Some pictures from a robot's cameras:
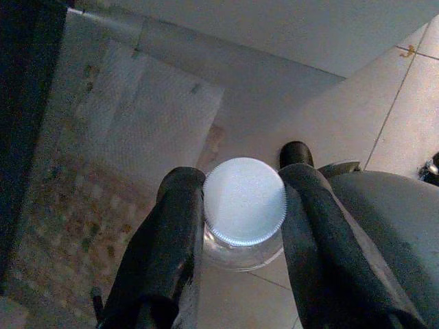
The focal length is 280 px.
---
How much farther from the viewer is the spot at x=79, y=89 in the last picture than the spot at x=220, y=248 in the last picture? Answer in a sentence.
The depth of the spot at x=79, y=89 in the last picture exceeds that of the spot at x=220, y=248 in the last picture by 56.4 cm.
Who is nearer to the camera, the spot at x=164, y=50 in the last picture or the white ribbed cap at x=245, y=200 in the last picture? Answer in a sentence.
Of the spot at x=164, y=50 in the last picture and the white ribbed cap at x=245, y=200 in the last picture, the one in front from the camera's view is the white ribbed cap at x=245, y=200 in the last picture.
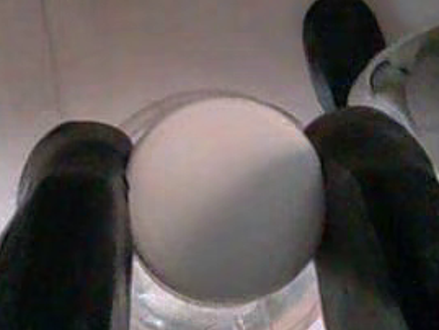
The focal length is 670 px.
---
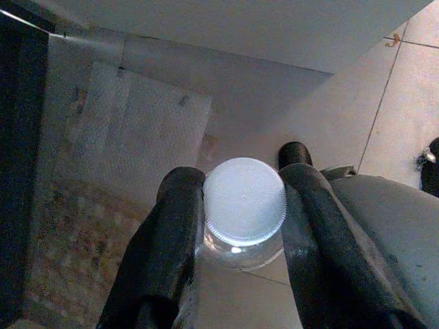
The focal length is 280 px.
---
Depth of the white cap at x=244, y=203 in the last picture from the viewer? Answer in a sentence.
The depth of the white cap at x=244, y=203 in the last picture is 8.8 cm.
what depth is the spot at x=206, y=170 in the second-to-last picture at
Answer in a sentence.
The photo places the spot at x=206, y=170 in the second-to-last picture at a depth of 8.8 cm.
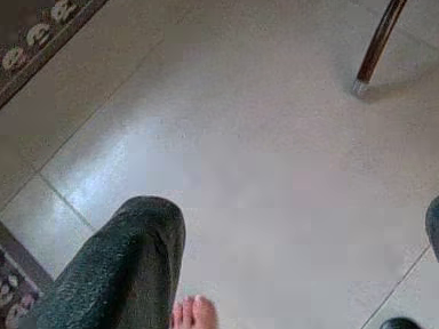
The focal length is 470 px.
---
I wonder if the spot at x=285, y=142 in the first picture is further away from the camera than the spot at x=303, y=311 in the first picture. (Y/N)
Y
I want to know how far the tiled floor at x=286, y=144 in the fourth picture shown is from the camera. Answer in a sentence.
Seen from the camera, the tiled floor at x=286, y=144 in the fourth picture shown lies at a depth of 68.2 cm.
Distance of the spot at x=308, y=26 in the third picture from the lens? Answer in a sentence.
Relative to the camera, the spot at x=308, y=26 in the third picture sits at a depth of 34.1 cm.
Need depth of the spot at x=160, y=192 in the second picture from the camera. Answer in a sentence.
Seen from the camera, the spot at x=160, y=192 in the second picture lies at a depth of 8.7 cm.
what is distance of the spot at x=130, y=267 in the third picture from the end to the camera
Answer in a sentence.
Looking through the camera, the spot at x=130, y=267 in the third picture from the end is about 8.6 cm away.
